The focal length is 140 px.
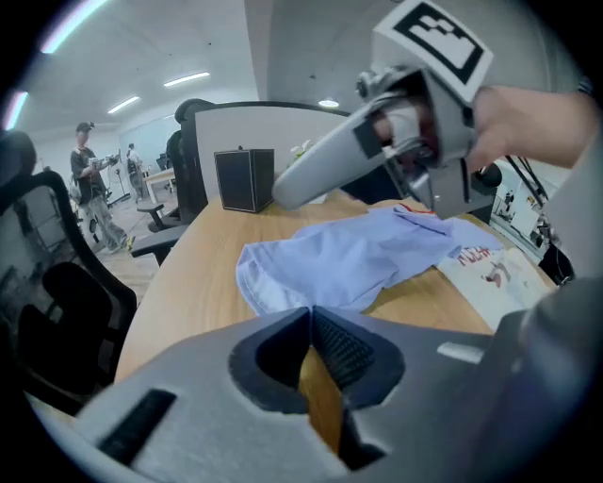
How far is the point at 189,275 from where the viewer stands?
13.8cm

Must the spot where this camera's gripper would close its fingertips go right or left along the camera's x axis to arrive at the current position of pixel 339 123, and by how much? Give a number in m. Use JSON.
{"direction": "right", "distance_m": 0.089}

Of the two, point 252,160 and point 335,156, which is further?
point 252,160

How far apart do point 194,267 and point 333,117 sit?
483mm

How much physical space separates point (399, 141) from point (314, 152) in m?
0.053

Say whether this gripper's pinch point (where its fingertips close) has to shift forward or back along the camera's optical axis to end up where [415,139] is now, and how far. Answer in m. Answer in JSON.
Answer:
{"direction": "back", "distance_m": 0.049}

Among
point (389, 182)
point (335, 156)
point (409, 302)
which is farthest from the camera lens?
point (409, 302)

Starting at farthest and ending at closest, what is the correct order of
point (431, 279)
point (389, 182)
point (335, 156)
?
point (431, 279) → point (389, 182) → point (335, 156)

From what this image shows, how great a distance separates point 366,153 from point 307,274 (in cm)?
12.7

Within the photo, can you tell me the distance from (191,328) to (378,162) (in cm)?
19.2

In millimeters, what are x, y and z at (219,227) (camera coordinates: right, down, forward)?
(-157, -19, 229)

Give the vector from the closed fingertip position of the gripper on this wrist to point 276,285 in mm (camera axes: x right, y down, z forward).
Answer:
(-40, -5, 31)

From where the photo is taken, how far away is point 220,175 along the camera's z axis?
9.46 inches

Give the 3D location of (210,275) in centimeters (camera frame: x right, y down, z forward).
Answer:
(-11.2, 4.4, 14.4)

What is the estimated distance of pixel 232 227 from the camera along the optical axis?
0.761 ft

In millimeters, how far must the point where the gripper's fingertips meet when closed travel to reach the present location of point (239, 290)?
82

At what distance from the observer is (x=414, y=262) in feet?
0.586

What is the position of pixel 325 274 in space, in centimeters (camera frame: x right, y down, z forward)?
(2.0, 4.1, 15.4)

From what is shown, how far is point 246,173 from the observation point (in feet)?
0.758

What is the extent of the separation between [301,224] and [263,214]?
86mm

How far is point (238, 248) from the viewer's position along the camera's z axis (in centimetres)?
19.0

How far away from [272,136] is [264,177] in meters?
0.164

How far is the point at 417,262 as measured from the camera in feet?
0.583

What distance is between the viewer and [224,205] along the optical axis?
278mm

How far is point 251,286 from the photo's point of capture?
138mm

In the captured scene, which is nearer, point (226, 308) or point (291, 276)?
point (226, 308)

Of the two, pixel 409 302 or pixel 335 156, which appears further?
pixel 409 302
